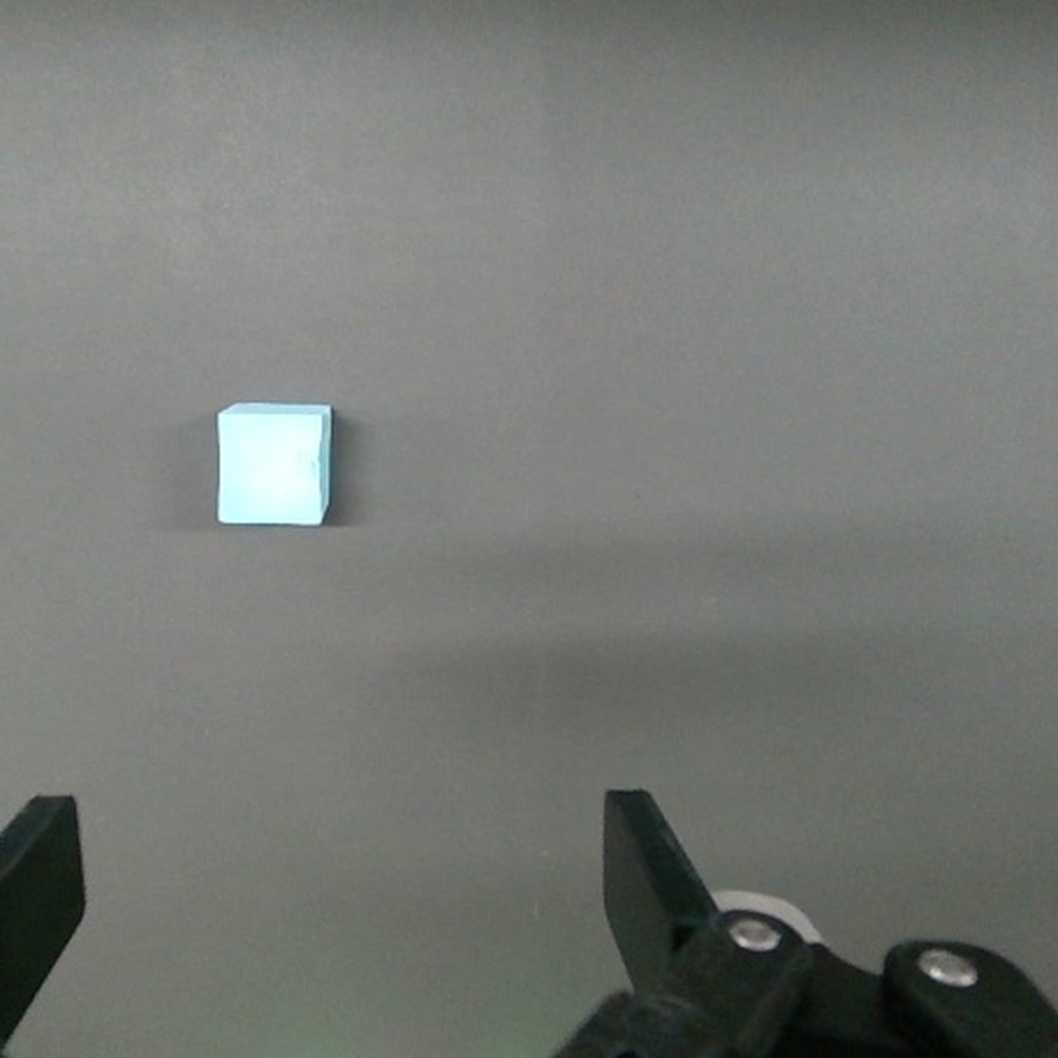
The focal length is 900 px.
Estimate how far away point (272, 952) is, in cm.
62.6
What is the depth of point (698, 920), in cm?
11.3
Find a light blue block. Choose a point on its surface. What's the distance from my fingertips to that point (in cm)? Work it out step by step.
Where the fingertips would meet: pixel (346, 851), depth ≈ 16.4 cm
Light blue block: pixel (274, 443), depth ≈ 49.8 cm
Ahead = object depth - fingertip depth = 49.8 - 16.4 = 33.4 cm
Right of the fingertips ≈ -6.1 cm
Down from the fingertips ≈ -10.0 cm
Distance = √(ahead² + right² + down²) = √(33.4² + (-6.1)² + (-10.0)²) = 35.4 cm
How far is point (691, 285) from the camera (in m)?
0.533
